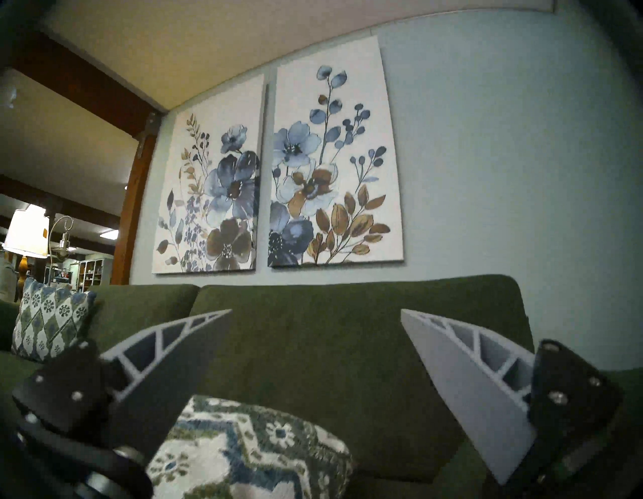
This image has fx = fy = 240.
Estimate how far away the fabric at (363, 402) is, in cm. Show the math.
Real size ≈ 42.6 cm
Opposite edges: (359, 283), (366, 471)
Apparent size = √((366 − 359)² + (471 − 283)²) = 188 px
Distance from the camera = focal length × real size ÷ apparent size = 240 × 42.6 ÷ 188 = 54.4 cm
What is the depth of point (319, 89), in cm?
122.0
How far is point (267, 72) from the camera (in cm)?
149.1
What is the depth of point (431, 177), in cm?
96.3
